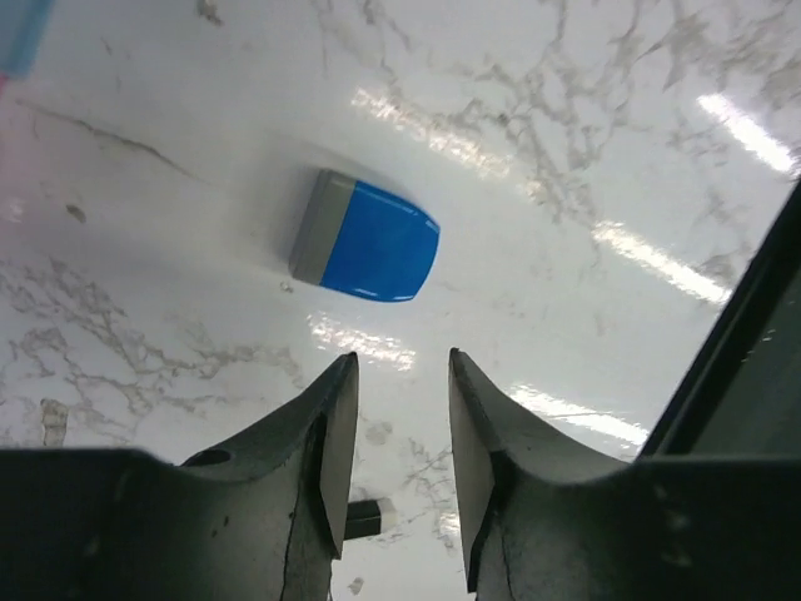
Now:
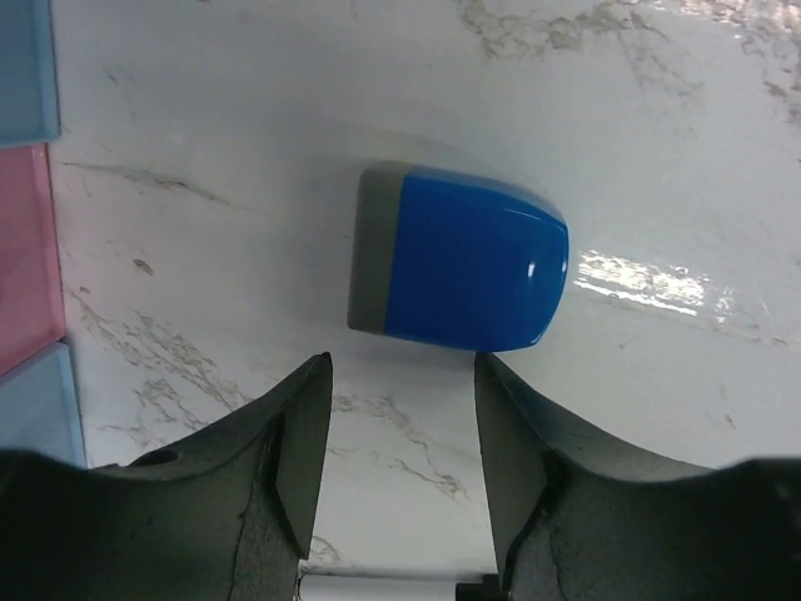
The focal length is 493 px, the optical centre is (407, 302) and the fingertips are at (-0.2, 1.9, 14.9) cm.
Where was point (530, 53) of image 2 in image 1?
[423, 127]
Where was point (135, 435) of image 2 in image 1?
out of view
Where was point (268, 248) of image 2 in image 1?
[219, 216]
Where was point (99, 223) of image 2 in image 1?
[38, 164]
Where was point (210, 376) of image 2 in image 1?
[116, 326]
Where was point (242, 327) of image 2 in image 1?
[168, 281]
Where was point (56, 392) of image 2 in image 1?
out of view
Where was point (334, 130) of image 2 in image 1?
[296, 143]
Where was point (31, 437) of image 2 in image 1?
out of view
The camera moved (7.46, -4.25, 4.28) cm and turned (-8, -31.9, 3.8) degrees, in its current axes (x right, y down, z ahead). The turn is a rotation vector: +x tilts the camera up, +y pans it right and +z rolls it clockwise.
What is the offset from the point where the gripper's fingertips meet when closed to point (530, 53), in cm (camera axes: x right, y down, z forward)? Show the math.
Same point in image 1: (423, 127)
Lens distortion: small
With the camera's turn undone = (423, 127) rotated by (8, 31.9, -3.8) degrees = (731, -14)
Parallax in x = 731 - 530 = 201 px
Pixels from centre = 731 - 407 = 324 px
Depth = (focal length * move right - pixels from centre * move ahead) / parallax = (493 * 7.46 - 324 * 4.28) / 201 = (3677.78 - 1386.72) / 201 = 2291.06 / 201 = 11.4 cm
Right of the camera = (x - centre x) * depth / focal length = (530 - 407) * 11.4 / 493 = 2.8 cm
Down from the camera = (y - centre y) * depth / focal length = (53 - 302) * 11.4 / 493 = -5.8 cm
From the fingertips = (right, down, depth) - fingertips = (2.8, -5.8, 11.4) - (-0.2, 1.9, 14.9) = (3.0, -7.7, -3.5) cm
Between the fingers? no
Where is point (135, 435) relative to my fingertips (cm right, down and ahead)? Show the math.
Same point in image 1: out of view, so can't triangulate
Estimated depth ≈ 19.6 cm
Right of the camera ≈ -11.0 cm
Down from the camera ≈ 5.4 cm
From the fingertips = (right, down, depth) - fingertips = (-11.0, 5.4, 19.6) - (-0.2, 1.9, 14.9) = (-10.8, 3.5, 4.7) cm
Between the fingers? no
